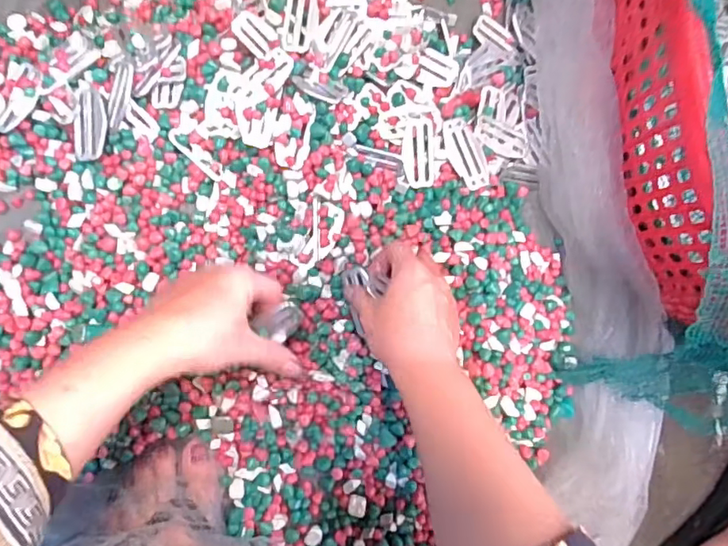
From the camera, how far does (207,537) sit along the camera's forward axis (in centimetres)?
40.4

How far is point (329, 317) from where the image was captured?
0.462m

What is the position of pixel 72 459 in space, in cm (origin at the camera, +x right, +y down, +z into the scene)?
(-15.2, 9.7, 28.2)

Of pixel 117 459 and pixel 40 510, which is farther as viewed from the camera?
pixel 117 459

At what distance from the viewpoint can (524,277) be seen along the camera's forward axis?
0.502m

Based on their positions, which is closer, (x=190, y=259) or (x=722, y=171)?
(x=722, y=171)

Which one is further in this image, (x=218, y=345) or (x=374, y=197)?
(x=374, y=197)

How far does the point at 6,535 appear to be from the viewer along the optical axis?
256 millimetres

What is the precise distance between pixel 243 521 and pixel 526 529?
0.256 meters

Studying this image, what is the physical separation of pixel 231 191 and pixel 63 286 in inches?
6.20

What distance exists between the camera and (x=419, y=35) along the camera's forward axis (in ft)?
1.552

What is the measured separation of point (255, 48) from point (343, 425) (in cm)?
32.5

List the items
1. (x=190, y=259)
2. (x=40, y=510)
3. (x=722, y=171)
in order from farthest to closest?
(x=190, y=259), (x=722, y=171), (x=40, y=510)

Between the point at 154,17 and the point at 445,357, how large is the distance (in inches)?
14.92

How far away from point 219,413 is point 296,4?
0.348 metres

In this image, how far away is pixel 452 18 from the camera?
521 millimetres

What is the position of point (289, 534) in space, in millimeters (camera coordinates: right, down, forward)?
(-63, 220, 455)

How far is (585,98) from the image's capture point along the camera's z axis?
470mm

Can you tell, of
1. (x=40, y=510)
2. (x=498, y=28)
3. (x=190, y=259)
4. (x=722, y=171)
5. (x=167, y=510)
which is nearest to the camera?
(x=40, y=510)

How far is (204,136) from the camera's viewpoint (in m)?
0.459

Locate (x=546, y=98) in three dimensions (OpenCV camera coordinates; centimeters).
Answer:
(16.3, -15.6, 48.3)

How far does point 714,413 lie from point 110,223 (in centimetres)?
54.1

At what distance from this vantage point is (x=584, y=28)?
0.461m
